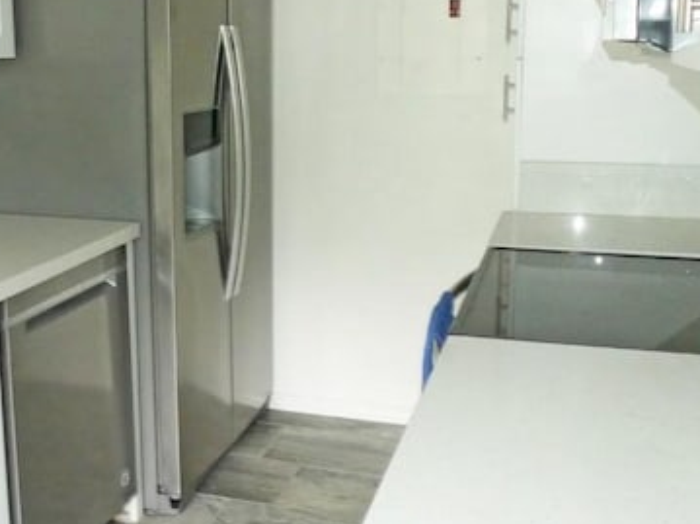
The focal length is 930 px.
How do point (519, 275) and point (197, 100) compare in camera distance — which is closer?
point (519, 275)

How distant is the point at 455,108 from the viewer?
324 cm

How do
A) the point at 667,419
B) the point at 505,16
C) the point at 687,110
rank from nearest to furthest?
the point at 667,419, the point at 687,110, the point at 505,16

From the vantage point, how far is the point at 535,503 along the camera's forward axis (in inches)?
39.6

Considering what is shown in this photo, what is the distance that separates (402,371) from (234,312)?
0.74 meters

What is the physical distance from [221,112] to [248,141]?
0.49 feet

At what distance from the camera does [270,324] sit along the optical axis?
3.51 m

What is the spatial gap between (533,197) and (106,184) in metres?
1.19

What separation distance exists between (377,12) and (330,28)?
0.58ft

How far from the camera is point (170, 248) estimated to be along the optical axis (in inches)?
102

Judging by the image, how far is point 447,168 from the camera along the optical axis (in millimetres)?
3293

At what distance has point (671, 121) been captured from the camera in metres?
2.45

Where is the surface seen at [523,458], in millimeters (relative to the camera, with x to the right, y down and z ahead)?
(196, 224, 1110)

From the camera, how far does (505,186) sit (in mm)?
3254

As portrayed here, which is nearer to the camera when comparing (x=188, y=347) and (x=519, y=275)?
(x=519, y=275)

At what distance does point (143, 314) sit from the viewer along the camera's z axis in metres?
2.65

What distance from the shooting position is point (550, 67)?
245 cm

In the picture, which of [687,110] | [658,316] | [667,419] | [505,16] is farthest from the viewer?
[505,16]

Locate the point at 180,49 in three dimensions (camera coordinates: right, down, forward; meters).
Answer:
(-0.47, -0.60, 2.53)

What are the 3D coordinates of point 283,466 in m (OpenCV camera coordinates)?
(-0.23, 0.69, 3.19)

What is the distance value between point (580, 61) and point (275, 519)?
158 centimetres

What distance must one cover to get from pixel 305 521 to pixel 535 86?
1.44m
